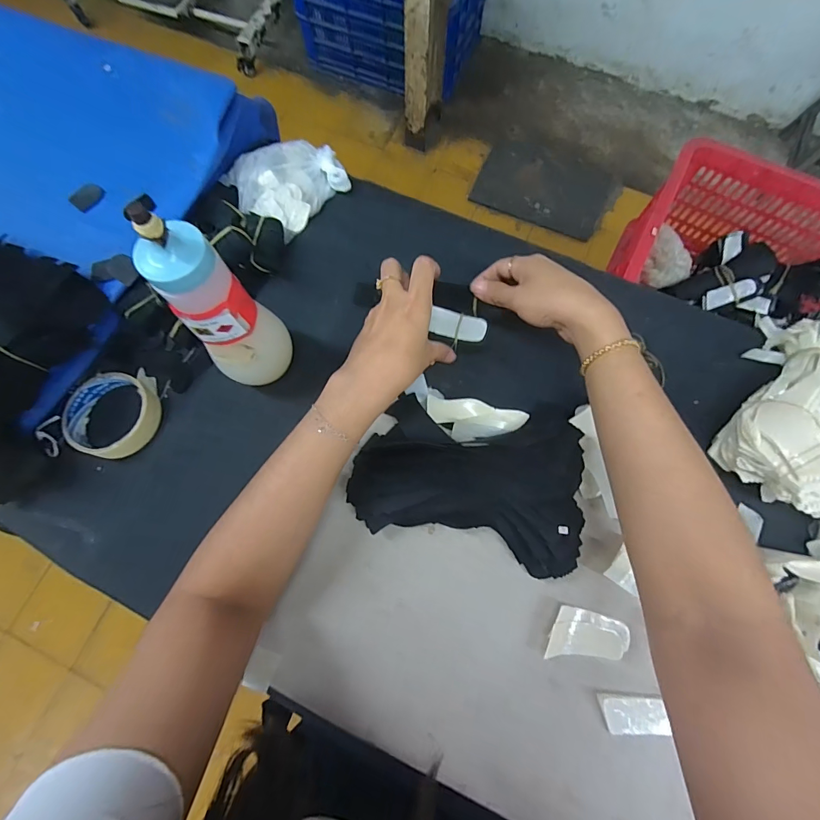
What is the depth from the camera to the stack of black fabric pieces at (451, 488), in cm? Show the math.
Edge pixels: (353, 459), (584, 524)
True span across the view ≈ 21.4 cm
Apparent span = sqrt((584 - 353)^2 + (524 - 459)^2) = 240 px
Focal length ≈ 410 px
Distance from the camera = focal length * true span / apparent span = 410 * 21.4 / 240 = 36.6 cm
